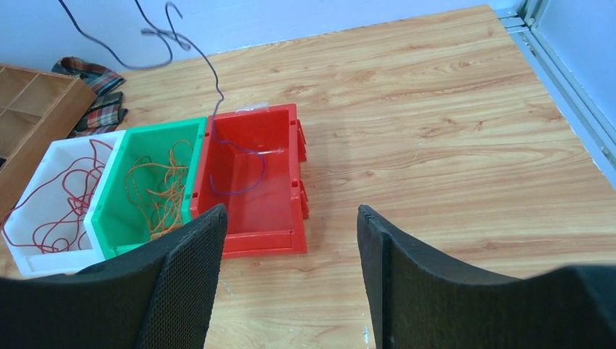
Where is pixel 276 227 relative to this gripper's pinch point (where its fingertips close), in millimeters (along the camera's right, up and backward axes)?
(-30, -49, -244)

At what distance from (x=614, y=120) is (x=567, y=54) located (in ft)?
0.445

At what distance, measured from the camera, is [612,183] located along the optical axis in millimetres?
359

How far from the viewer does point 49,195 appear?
41.7 centimetres

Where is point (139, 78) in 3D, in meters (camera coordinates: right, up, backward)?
(-0.339, 0.192, -0.636)

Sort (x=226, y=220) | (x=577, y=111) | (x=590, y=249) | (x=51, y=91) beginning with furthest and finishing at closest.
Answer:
(x=51, y=91), (x=577, y=111), (x=590, y=249), (x=226, y=220)

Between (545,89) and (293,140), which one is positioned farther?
(545,89)

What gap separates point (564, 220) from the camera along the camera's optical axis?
336 millimetres

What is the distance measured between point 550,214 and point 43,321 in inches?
16.86

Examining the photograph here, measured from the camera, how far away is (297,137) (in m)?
0.384

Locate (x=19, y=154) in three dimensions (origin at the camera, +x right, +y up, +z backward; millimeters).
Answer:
(-448, 29, -485)

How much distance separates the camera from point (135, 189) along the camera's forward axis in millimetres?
413

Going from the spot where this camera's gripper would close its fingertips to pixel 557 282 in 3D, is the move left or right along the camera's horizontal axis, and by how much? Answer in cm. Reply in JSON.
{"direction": "right", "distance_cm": 3.6}

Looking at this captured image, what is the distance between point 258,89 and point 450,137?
12.68 inches

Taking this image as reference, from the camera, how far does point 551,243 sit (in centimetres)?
32.6

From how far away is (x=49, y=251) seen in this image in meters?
0.401

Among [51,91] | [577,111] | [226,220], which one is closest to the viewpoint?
[226,220]

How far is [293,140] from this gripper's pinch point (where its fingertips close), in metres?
0.226

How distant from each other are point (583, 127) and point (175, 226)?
562mm

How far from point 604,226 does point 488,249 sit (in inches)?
4.74

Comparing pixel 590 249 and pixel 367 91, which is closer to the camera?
pixel 590 249

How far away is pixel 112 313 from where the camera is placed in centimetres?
6.0

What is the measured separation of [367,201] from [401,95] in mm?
191

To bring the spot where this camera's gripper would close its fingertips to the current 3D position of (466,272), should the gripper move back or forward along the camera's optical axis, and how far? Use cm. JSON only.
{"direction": "back", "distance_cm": 7.8}

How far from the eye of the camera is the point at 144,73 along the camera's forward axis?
2.113 ft

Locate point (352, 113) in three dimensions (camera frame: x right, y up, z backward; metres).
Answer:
(0.073, 0.091, -0.478)

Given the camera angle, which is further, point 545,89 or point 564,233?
point 545,89
